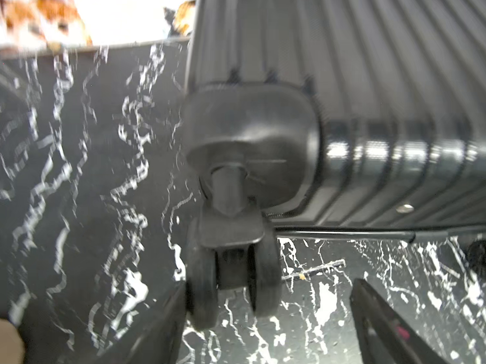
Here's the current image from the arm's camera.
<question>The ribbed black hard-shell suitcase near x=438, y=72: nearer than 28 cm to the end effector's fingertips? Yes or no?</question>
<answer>yes</answer>
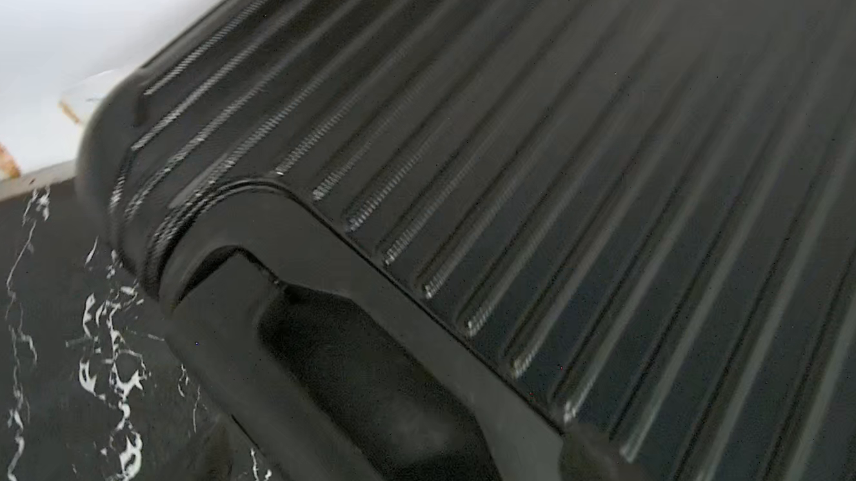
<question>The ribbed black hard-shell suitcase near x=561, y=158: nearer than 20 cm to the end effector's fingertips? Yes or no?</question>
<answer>yes</answer>
